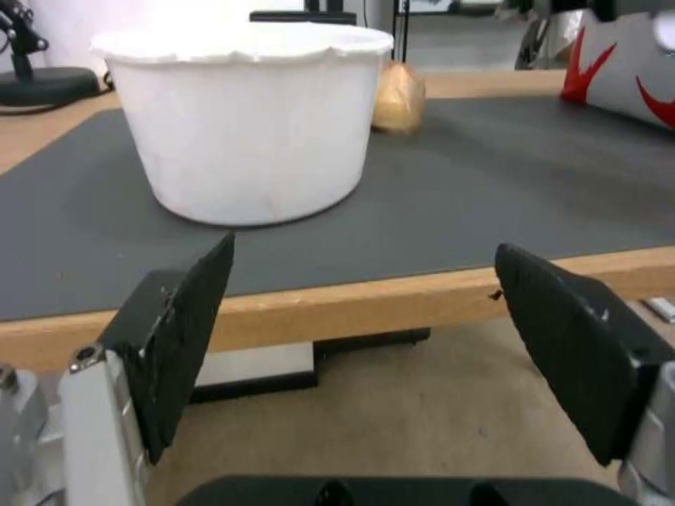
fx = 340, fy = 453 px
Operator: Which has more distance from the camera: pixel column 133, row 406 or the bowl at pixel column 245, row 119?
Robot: the bowl at pixel column 245, row 119
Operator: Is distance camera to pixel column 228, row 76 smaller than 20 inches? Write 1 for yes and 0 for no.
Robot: 1
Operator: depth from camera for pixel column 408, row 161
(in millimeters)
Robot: roughly 350 millimeters
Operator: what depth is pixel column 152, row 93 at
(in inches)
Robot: roughly 8.1 inches
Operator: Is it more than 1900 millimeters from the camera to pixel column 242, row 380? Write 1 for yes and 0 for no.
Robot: 0
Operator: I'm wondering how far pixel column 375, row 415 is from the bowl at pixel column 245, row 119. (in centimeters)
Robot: roughly 100.0 centimeters
